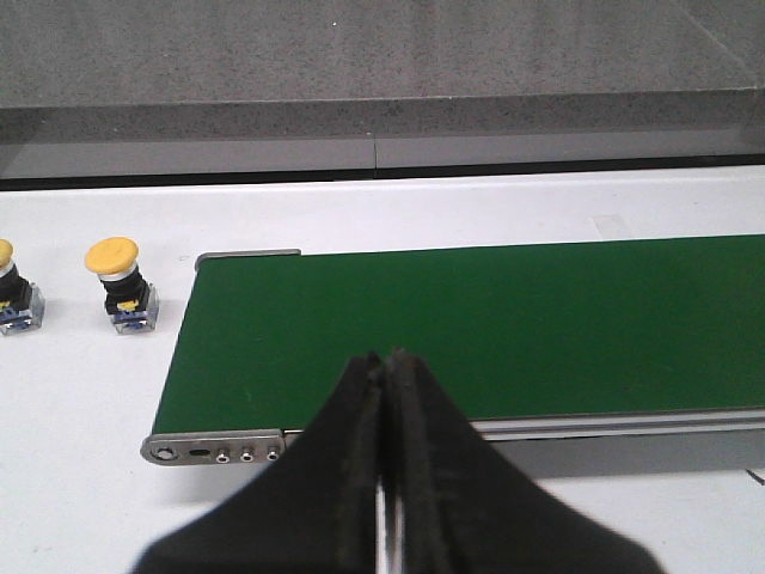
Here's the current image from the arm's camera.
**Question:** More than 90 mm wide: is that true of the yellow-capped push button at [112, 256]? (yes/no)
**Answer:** no

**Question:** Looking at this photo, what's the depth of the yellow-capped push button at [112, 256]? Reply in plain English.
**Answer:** In camera coordinates, the yellow-capped push button at [112, 256] has a depth of 443 mm.

